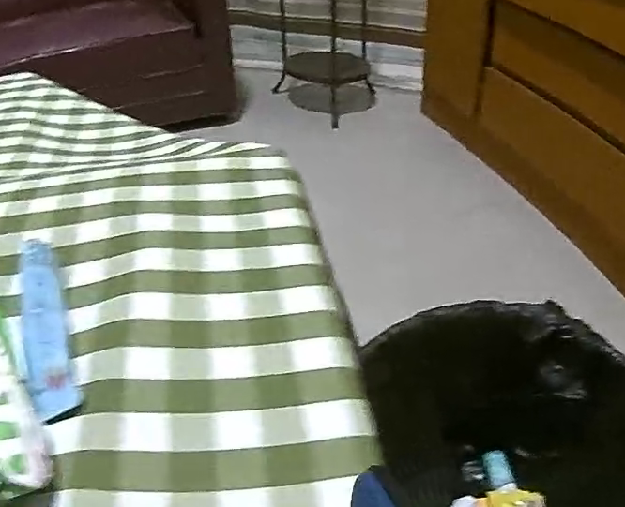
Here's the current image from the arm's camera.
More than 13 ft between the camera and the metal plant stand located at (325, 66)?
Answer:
no
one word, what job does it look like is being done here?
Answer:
tidying
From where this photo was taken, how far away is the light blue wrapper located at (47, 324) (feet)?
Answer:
0.6 ft
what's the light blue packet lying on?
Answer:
the green and white checkered cloth
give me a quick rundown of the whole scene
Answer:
A green and white checkered cloth covers a surface on the left, with a light blue packet on it. A black bin-like container with some bits of colorful stuff in it is at the lower right. Behind are a dark red leather-look seat, a small metal stand and a brown wooden cabinet on a pale floor.
